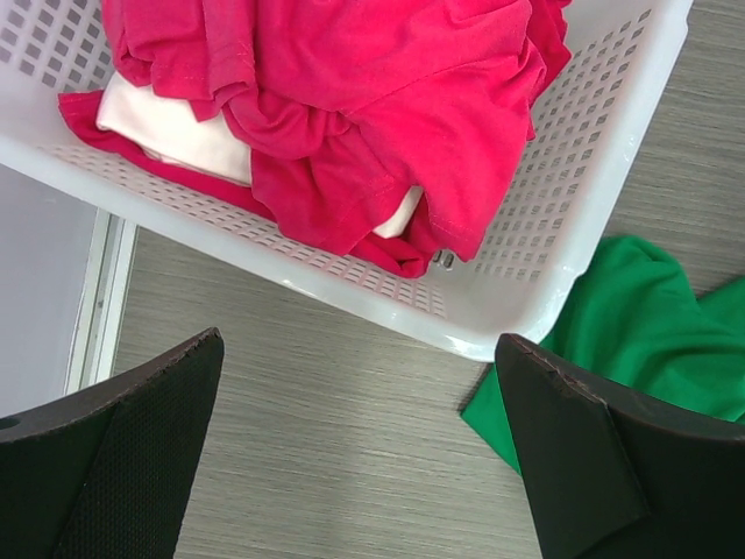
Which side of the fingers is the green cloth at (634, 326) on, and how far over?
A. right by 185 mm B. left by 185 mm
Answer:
A
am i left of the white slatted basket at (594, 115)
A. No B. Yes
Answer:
B
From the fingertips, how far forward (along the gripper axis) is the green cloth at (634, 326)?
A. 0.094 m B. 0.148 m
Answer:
A
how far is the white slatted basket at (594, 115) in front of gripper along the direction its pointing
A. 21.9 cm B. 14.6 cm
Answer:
B
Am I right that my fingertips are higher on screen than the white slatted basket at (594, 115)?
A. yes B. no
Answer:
B
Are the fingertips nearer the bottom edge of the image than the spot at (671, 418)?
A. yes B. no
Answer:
B
